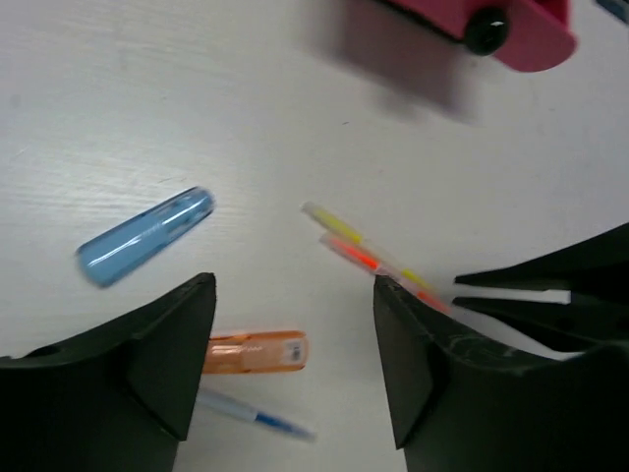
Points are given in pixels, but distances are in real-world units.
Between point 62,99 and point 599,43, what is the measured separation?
0.686 metres

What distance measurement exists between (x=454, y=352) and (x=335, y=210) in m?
0.236

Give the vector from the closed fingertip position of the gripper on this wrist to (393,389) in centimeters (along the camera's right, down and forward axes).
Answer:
(3.1, 2.9, -3.3)

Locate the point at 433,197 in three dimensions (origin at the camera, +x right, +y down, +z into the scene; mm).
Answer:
(119, -40, 361)

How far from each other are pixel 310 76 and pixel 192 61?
93 millimetres

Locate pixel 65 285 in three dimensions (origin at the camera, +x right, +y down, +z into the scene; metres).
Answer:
(-0.135, 0.026, 0.214)

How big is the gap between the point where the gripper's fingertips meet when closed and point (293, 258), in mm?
136

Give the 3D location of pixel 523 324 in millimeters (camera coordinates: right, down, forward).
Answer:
(137, 53, 242)

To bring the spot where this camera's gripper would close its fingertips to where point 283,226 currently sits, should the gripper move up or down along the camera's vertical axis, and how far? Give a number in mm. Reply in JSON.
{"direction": "up", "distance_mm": 26}

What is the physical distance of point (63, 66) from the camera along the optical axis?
224mm

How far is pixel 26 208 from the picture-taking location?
0.209 metres

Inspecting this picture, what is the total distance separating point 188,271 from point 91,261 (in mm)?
56

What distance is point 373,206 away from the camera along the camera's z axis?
0.326 meters

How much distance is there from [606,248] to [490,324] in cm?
19.8

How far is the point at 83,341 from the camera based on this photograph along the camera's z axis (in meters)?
0.082

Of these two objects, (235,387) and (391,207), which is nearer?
(235,387)

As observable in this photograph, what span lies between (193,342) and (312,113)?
0.229 meters

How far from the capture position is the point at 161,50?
252mm

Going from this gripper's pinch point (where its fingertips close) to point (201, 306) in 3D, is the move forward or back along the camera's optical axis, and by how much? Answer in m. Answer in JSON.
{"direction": "back", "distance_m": 0.018}

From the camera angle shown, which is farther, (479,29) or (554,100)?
(554,100)

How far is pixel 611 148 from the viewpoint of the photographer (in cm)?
54.4

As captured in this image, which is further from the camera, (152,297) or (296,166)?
(296,166)

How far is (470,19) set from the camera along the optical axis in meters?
0.267

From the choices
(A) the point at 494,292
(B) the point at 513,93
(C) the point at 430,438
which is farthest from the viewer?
(B) the point at 513,93

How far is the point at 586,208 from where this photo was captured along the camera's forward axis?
1.622 feet

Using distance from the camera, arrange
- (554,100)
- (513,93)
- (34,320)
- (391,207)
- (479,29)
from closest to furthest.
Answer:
(34,320)
(479,29)
(391,207)
(513,93)
(554,100)

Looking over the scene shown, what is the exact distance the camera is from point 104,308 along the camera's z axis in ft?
0.731
